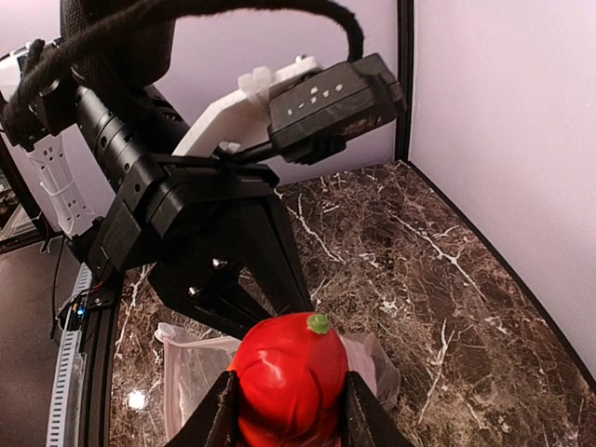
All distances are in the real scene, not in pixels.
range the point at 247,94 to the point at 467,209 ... 64.3 cm
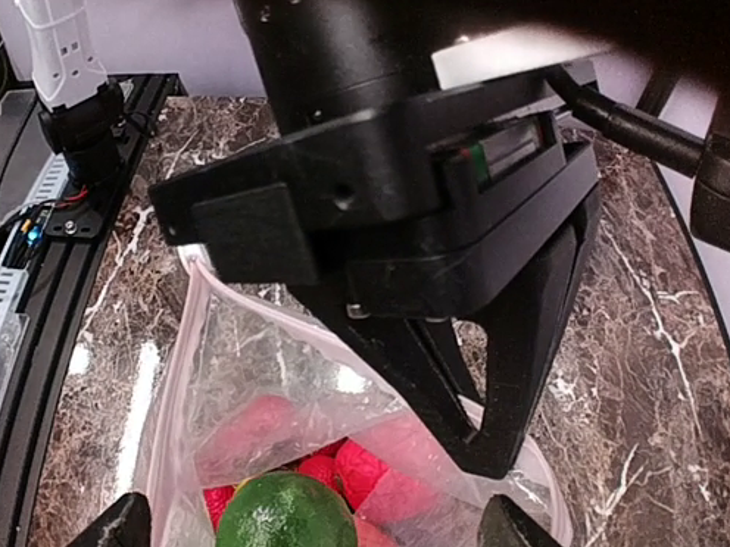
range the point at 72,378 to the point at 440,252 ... 43.7 cm
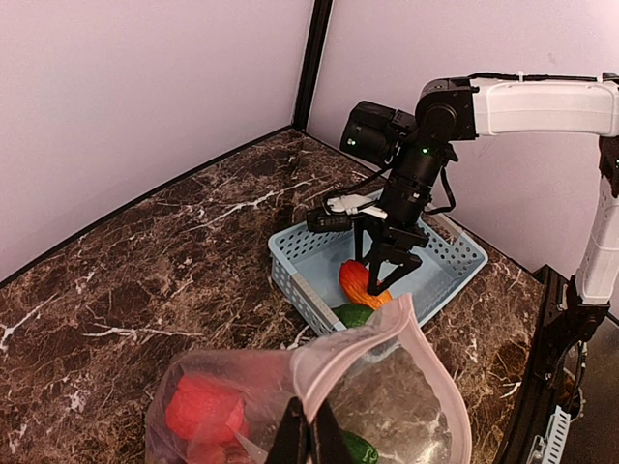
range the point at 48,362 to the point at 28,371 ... 3.5 cm
